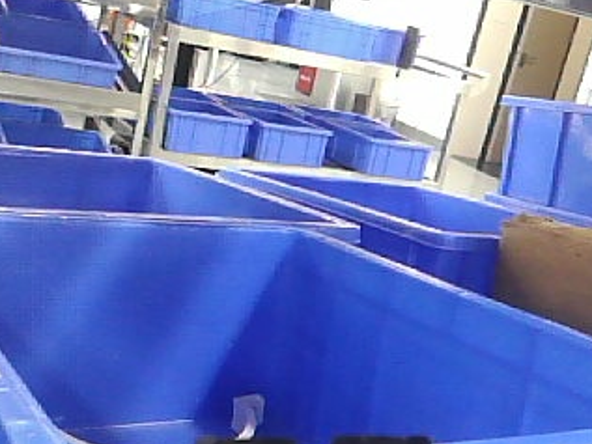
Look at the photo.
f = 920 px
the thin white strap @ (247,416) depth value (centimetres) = 72.6
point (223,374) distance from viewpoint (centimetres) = 72.6
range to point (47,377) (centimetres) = 65.3
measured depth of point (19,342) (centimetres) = 63.9
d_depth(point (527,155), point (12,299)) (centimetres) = 79.3
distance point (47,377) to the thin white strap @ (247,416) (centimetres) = 16.2
